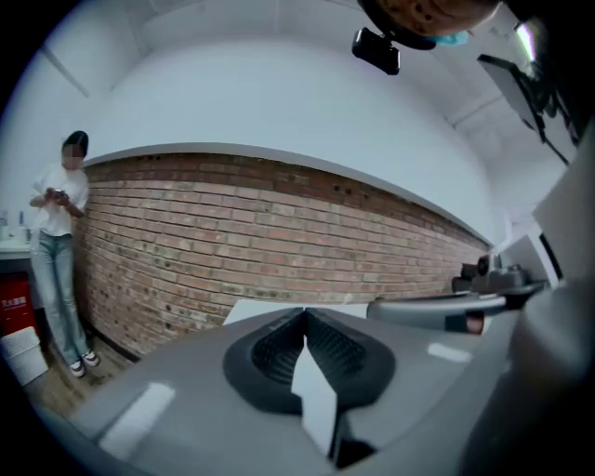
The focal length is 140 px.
(1) Give me the range from the camera to pixel x=266, y=166. No need to be exact.
Solution: The image puts pixel x=266, y=166 at a depth of 64 centimetres.
(2) Tell me how far it is between pixel x=328, y=229 and pixel x=351, y=165. No need to be exact.
Solution: In the real scene, pixel x=328, y=229 and pixel x=351, y=165 are separated by 32 centimetres, point to point.
(3) Does pixel x=371, y=206 or pixel x=182, y=299 sit farther from the camera?
Solution: Of pixel x=371, y=206 and pixel x=182, y=299, the one sitting further away is pixel x=371, y=206.
(4) i need the depth for pixel x=351, y=165
No need to be exact.
Solution: The distance between the lens and pixel x=351, y=165 is 57 centimetres.
(5) Is pixel x=328, y=229 at less than 43 centimetres from the camera?
Solution: no
(6) If I'm looking through this camera, how far away is pixel x=259, y=307? No need to be exact.
Solution: Pixel x=259, y=307 lies at roughly 56 centimetres from the camera.
